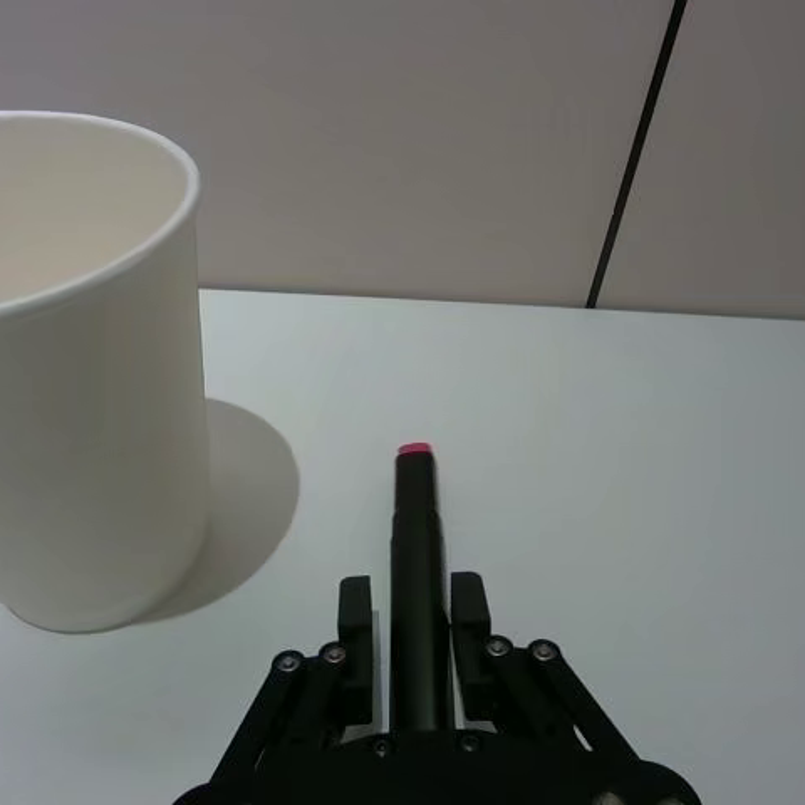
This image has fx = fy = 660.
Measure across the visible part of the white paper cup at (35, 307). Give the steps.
Physical span: about 13.4 cm
Endpoints: (35, 113), (35, 623)
Span in pixels = 623 - 113 = 510 px
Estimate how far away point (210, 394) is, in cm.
25.7
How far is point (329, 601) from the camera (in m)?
0.202
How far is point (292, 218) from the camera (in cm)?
28.1
